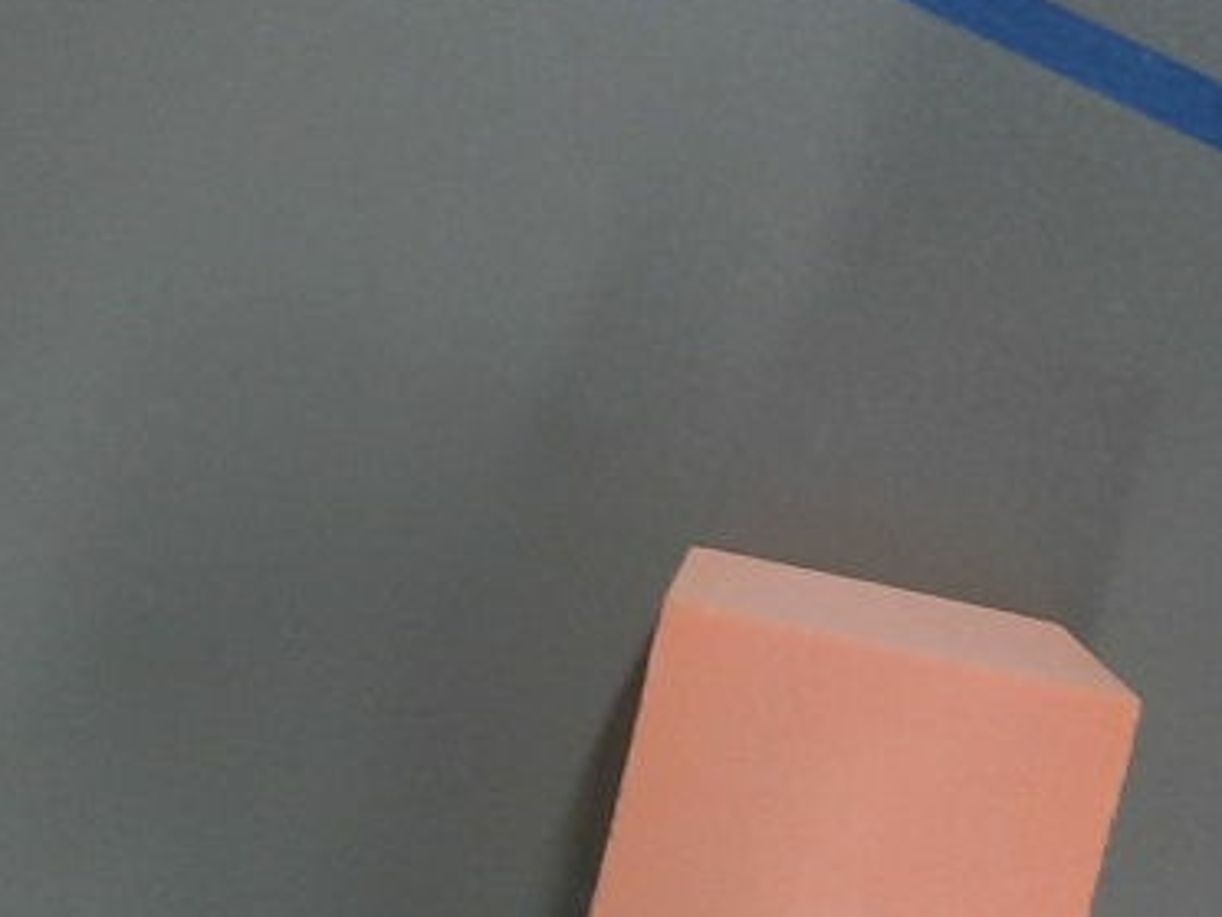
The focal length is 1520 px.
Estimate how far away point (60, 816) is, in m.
0.251
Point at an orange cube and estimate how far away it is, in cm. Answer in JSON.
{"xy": [872, 787], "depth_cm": 19.3}
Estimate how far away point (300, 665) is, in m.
0.251
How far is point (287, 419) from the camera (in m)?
0.249
